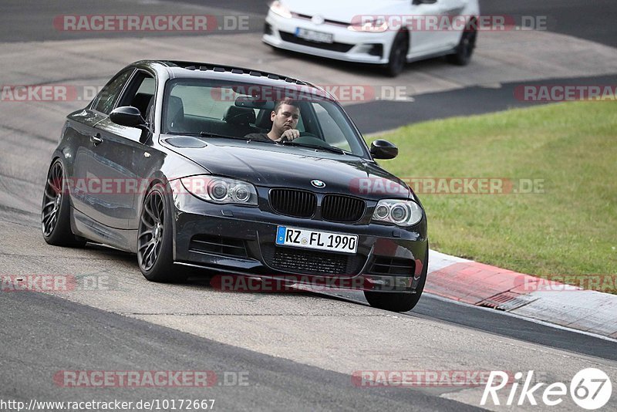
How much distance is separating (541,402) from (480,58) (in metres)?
40.0

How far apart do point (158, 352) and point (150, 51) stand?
30860mm

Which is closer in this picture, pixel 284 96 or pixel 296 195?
pixel 296 195

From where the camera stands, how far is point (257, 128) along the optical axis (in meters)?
18.3

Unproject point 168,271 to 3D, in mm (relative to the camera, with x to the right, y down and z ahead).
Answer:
(-940, 443, 16016)

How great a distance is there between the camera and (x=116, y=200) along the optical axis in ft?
58.4

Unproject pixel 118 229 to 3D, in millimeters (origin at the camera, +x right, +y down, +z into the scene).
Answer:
(-1413, 175, 17734)

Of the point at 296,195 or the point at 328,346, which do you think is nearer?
the point at 328,346

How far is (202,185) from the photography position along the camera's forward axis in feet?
51.5

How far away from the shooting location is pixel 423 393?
1197 cm

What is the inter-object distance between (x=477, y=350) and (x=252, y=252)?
207 cm

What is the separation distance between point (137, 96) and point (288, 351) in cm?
666

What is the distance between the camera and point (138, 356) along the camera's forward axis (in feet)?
39.8

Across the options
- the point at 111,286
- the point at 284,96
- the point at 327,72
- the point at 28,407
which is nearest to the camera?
the point at 28,407

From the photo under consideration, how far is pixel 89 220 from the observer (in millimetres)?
18891

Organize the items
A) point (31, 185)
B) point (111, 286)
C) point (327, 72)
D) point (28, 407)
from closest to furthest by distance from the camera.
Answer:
point (28, 407) < point (111, 286) < point (31, 185) < point (327, 72)

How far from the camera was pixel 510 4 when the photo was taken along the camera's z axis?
67.6 metres

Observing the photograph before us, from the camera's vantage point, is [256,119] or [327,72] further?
[327,72]

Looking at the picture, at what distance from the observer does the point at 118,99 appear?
19625 mm

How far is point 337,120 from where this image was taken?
19406mm

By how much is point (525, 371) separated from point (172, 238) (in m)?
3.19

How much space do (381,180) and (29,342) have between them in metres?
5.03

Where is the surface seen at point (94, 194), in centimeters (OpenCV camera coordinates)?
(-167, -9, 1861)
